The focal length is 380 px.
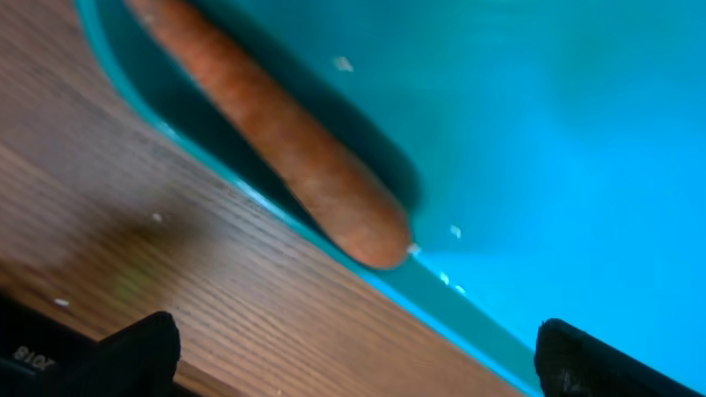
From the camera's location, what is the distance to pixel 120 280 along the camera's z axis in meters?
0.185

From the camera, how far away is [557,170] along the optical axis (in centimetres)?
14.7

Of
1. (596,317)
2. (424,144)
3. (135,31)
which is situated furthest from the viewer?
(596,317)

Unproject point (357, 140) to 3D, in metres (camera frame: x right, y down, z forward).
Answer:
(0.002, -0.022, 0.142)

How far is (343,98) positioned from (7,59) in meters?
0.119

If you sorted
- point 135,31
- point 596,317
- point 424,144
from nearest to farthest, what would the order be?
point 135,31, point 424,144, point 596,317

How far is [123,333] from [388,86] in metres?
0.105

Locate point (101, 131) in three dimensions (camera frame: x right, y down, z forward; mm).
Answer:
(-98, -26, 146)

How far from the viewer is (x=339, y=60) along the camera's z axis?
128 millimetres

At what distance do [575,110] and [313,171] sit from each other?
0.318ft

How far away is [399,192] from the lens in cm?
15.3

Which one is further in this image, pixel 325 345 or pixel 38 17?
pixel 325 345

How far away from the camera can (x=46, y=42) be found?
130 mm

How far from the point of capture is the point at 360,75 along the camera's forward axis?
13.0cm

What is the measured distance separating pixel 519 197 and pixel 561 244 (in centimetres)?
3.4

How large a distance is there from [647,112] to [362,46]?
106 millimetres

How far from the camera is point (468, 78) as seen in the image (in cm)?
13.0

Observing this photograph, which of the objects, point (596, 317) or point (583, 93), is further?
point (596, 317)

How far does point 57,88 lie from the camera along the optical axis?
138mm

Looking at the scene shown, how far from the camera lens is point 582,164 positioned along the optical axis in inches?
5.71

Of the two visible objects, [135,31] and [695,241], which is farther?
[695,241]

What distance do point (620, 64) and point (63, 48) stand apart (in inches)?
7.56

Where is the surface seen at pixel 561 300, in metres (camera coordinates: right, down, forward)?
(0.103, 0.050, 0.182)
